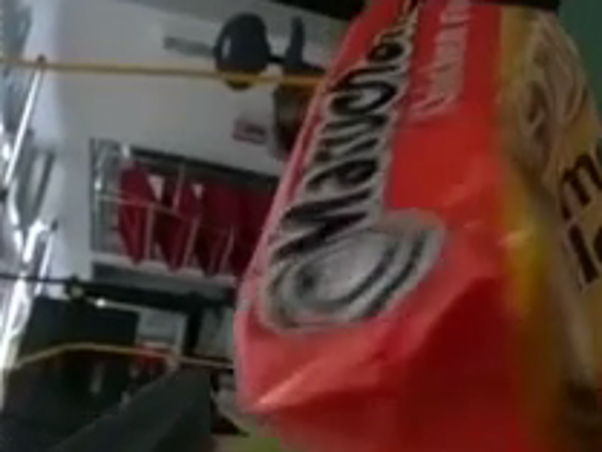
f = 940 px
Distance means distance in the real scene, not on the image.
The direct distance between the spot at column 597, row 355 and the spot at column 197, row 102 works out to 18 feet.
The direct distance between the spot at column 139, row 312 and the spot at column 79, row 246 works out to 6 feet.
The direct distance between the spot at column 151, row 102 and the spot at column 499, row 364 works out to 18 feet.
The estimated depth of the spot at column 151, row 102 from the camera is 18 feet.
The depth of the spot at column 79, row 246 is 16 feet.
